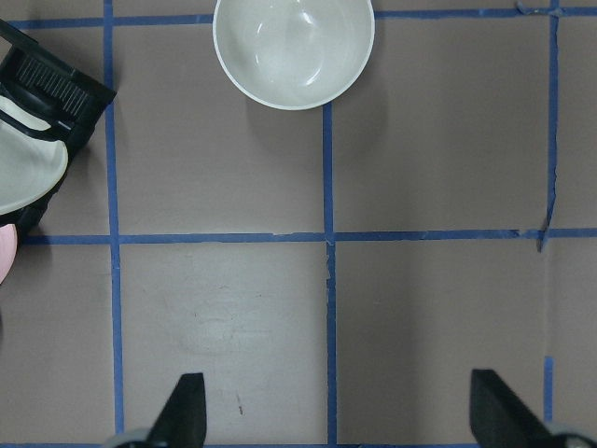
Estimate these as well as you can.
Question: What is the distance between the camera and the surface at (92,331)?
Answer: 48.8 cm

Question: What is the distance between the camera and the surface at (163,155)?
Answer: 47.9 cm

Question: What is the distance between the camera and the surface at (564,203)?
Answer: 47.0 cm

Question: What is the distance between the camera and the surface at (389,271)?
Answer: 47.8 cm

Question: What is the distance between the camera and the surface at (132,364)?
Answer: 48.9 cm

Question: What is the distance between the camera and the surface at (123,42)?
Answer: 47.5 cm

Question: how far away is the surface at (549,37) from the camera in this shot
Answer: 46.5 cm

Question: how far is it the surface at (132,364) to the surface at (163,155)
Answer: 23.8 cm

